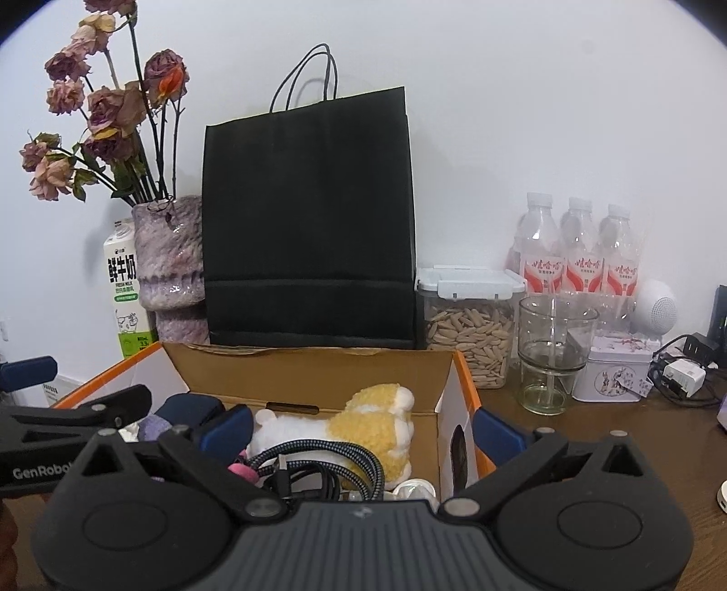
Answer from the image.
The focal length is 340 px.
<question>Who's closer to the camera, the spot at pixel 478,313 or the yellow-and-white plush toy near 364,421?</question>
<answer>The yellow-and-white plush toy near 364,421.</answer>
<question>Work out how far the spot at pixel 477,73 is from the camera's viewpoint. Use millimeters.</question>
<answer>About 336 millimeters.</answer>
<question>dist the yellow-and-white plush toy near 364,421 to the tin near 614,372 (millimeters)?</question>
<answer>About 286 millimeters.</answer>
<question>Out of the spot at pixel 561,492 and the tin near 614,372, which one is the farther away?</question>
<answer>The tin near 614,372.</answer>
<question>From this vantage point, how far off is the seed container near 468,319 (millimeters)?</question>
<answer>About 337 millimeters.</answer>
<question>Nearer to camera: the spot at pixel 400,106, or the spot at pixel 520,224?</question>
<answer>The spot at pixel 400,106.</answer>
